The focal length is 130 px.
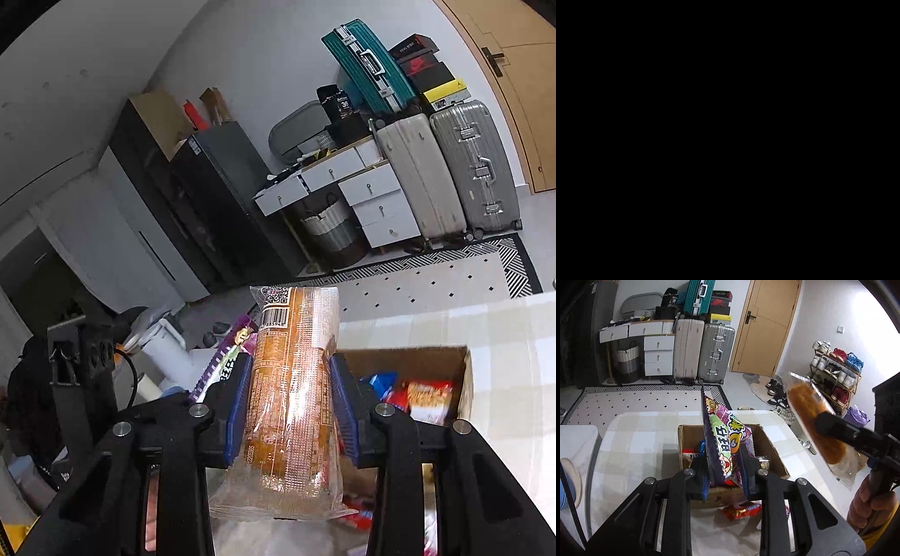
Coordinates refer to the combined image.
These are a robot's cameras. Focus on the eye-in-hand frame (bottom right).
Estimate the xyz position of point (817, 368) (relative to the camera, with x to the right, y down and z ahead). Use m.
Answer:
(1.206, -0.611, 1.364)

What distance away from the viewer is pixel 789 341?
2213 millimetres

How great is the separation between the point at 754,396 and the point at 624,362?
70.44 inches

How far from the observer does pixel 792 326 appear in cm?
198.9

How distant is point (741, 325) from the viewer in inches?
71.06

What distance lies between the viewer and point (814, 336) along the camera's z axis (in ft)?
5.16

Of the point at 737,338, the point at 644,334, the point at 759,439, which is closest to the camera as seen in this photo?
the point at 759,439

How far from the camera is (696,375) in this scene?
1.64 meters

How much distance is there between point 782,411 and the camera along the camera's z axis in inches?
57.62

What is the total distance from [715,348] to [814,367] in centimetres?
136.8

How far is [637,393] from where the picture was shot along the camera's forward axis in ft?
4.02

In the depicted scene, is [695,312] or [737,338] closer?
[695,312]

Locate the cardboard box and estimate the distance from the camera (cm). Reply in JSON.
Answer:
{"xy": [773, 451], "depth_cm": 28.0}

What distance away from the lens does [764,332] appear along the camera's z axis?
198.0 cm

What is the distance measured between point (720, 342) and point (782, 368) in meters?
1.71

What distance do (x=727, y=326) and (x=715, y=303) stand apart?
0.37 metres

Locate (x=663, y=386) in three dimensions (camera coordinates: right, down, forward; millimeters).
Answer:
(-758, -331, 1432)

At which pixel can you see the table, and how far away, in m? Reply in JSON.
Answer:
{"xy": [630, 441], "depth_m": 0.326}

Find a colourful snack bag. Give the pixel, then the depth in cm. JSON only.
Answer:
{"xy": [723, 441], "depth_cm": 9.7}

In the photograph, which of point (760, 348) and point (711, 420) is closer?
point (711, 420)
